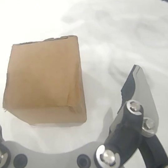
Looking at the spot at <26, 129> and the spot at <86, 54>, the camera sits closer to the spot at <26, 129>.
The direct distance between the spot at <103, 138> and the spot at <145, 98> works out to 11.4 cm.
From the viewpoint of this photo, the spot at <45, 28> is 29.2 cm away.
